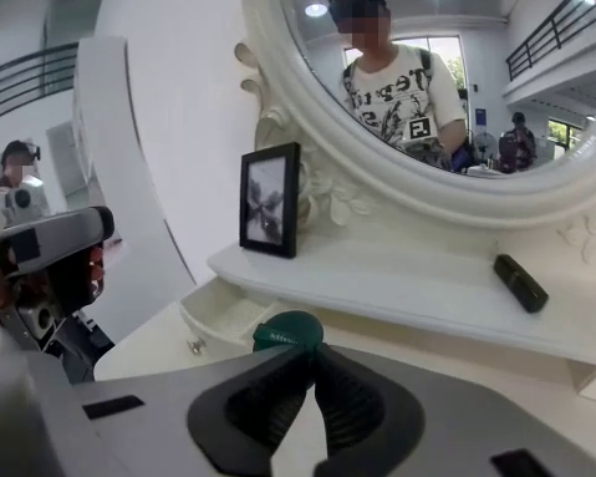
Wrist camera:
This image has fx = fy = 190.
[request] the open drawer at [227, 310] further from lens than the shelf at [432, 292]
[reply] Yep
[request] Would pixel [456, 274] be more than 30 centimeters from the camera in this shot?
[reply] Nope
